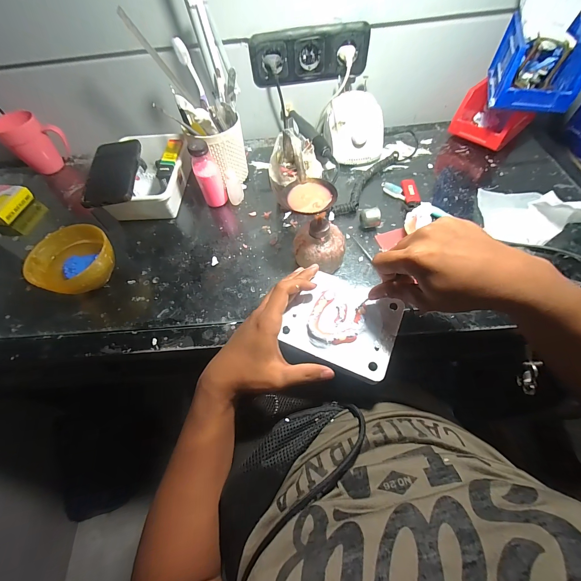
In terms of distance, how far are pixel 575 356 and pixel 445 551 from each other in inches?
8.15

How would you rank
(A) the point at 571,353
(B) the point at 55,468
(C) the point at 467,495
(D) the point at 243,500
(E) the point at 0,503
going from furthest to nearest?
(B) the point at 55,468
(E) the point at 0,503
(D) the point at 243,500
(A) the point at 571,353
(C) the point at 467,495

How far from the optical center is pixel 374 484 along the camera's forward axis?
261 millimetres

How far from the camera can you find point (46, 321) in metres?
0.40

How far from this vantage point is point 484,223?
43.7 centimetres

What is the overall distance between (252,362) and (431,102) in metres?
0.69

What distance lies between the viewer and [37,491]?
763mm

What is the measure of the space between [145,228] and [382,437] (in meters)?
0.49

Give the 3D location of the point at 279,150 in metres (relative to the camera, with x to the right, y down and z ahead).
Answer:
(-0.018, -0.229, 0.445)

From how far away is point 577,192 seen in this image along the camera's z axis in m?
0.46

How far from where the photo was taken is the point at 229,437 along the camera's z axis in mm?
326

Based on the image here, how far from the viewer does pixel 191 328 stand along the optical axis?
15.14 inches

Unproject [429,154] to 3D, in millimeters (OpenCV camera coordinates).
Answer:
(279, -274, 548)

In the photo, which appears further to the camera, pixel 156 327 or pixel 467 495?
pixel 156 327

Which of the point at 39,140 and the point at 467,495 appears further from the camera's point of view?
the point at 39,140

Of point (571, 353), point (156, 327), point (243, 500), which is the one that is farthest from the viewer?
point (156, 327)

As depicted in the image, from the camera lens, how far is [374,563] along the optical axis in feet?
0.64

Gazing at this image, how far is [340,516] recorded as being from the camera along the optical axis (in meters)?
0.24

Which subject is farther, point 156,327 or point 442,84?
point 442,84

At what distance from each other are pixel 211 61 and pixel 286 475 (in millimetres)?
609

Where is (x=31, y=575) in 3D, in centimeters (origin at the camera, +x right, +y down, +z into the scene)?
(-68.7, 75.7, 72.3)

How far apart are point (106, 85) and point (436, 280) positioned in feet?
2.29

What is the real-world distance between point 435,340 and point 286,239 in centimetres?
33.4
